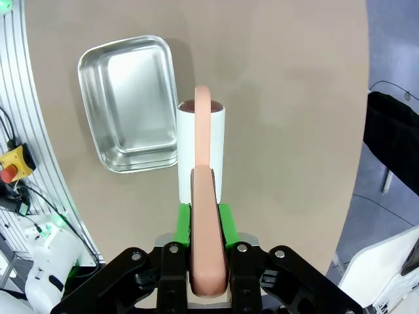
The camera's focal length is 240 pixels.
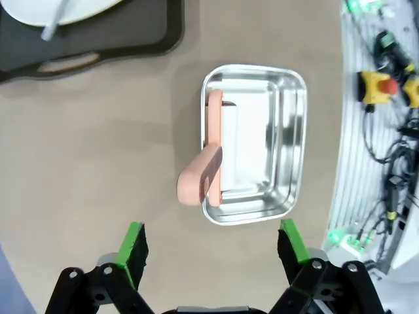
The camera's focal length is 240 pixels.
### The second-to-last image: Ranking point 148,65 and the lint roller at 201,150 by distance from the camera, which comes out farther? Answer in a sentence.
Point 148,65 lies farther out.

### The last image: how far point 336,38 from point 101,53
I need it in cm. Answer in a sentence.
It's about 34.8 cm.

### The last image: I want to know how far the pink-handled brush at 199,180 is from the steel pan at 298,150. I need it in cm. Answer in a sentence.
It comes to 18.2 cm.

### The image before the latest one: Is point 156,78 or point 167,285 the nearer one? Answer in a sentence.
It looks like point 167,285 is nearer.

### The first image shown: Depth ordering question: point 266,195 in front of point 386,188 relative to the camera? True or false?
true

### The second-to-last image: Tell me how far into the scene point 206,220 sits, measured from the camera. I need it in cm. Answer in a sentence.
It's roughly 13.6 cm from the lens.

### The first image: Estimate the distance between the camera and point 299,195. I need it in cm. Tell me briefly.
Roughly 46.1 cm from the viewpoint.

